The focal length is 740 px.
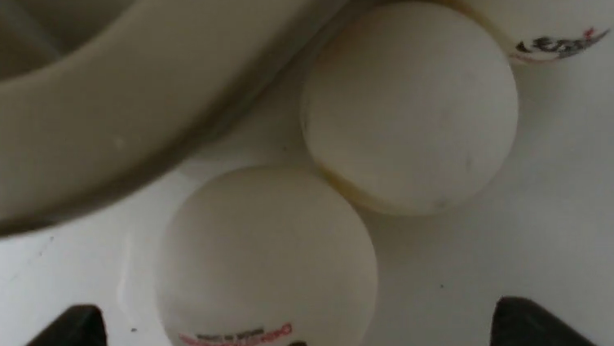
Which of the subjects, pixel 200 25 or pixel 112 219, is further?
pixel 112 219

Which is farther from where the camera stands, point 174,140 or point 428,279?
point 428,279

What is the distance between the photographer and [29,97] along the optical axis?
70 millimetres

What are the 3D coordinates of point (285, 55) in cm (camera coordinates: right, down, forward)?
(-0.2, -1.2, 7.3)

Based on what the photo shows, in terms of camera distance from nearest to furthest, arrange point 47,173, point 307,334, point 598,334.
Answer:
point 47,173, point 307,334, point 598,334

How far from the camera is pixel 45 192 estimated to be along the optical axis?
67 millimetres

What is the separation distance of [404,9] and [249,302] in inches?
2.38

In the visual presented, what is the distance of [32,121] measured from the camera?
69 millimetres

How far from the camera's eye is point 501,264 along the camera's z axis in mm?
154

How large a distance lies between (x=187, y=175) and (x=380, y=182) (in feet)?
0.168

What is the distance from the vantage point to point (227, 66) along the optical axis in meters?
0.070

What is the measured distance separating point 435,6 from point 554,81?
0.044 metres

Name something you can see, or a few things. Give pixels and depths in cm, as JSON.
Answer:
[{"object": "logo ball", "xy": [263, 266], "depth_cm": 11.8}]

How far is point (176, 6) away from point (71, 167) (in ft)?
0.062

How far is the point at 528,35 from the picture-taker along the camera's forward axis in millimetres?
141

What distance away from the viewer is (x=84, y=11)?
17.5 cm

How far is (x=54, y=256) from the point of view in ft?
0.522

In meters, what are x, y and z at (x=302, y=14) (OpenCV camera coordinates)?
(0.000, -0.015, 0.072)
